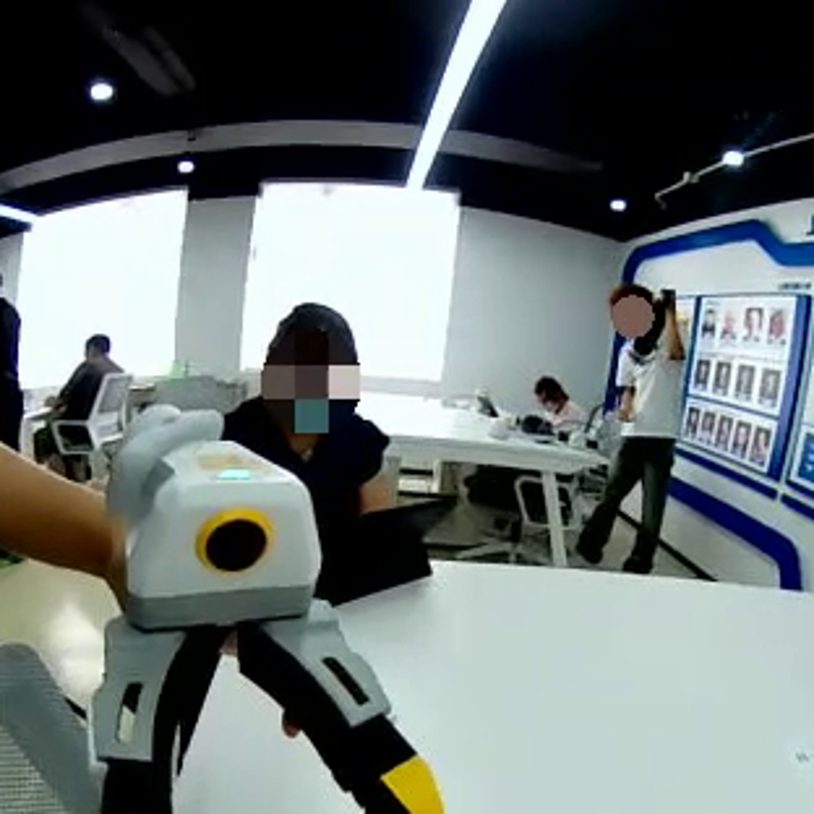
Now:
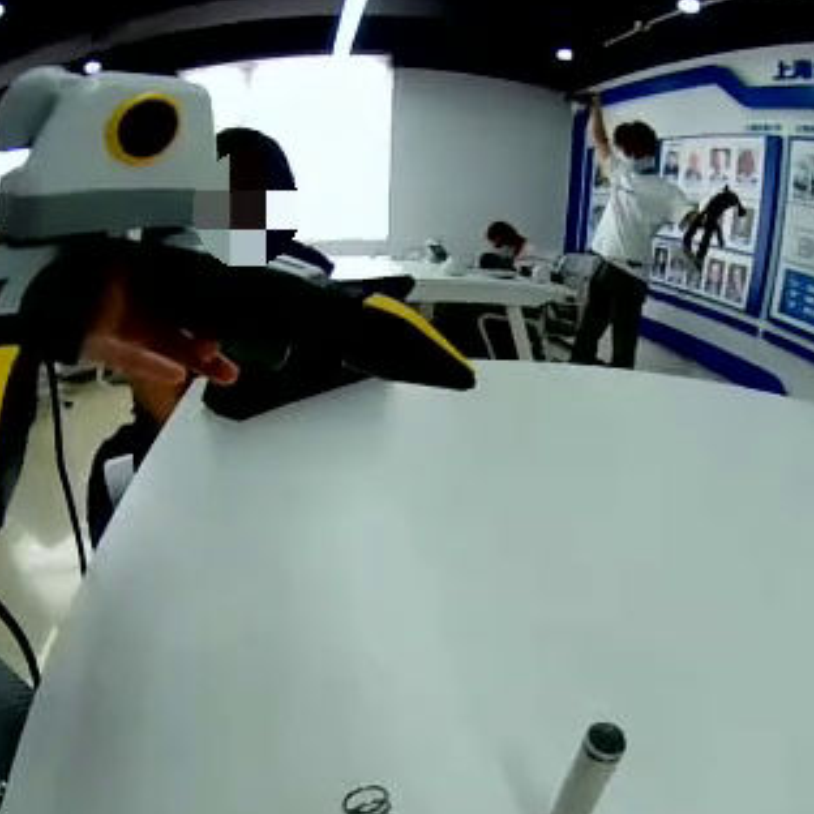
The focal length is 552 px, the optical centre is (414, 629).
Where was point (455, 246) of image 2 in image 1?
[502, 400]
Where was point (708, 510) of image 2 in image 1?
[657, 726]
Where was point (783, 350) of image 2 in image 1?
[799, 514]
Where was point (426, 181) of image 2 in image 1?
[481, 326]
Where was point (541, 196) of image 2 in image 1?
[588, 345]
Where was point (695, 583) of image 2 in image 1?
[626, 790]
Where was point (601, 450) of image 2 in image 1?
[585, 669]
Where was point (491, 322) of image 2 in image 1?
[527, 484]
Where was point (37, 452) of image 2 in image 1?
hidden
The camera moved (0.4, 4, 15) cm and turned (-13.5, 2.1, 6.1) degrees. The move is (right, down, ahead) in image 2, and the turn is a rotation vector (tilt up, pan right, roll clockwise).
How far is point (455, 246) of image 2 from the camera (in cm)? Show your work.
Match in image 1: (502, 400)
Lens distortion: too large to triangulate
Depth ≈ 372.9 cm
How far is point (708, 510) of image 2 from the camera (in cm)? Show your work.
Match in image 1: (657, 726)
Lens distortion: too large to triangulate
Depth ≈ 36.2 cm
